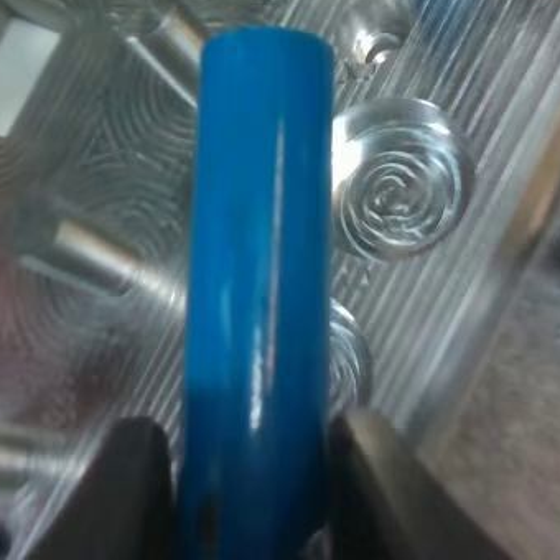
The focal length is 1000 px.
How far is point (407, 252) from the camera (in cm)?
23.1
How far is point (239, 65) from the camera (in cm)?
10.5
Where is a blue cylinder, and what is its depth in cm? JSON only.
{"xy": [266, 266], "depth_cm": 10.0}
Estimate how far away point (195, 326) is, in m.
0.10
